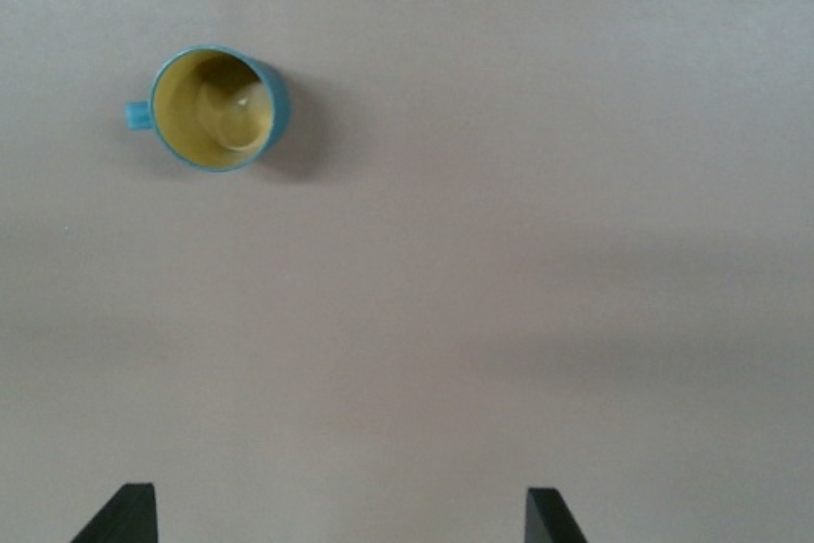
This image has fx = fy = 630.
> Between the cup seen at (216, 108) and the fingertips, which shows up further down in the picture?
The fingertips
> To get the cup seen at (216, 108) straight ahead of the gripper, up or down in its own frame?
Up
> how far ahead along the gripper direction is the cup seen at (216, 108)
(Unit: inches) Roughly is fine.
~14 inches
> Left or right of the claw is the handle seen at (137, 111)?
Left
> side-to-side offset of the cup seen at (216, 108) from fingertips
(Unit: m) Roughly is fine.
0.12 metres left
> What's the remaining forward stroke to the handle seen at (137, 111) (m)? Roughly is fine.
~0.30 metres
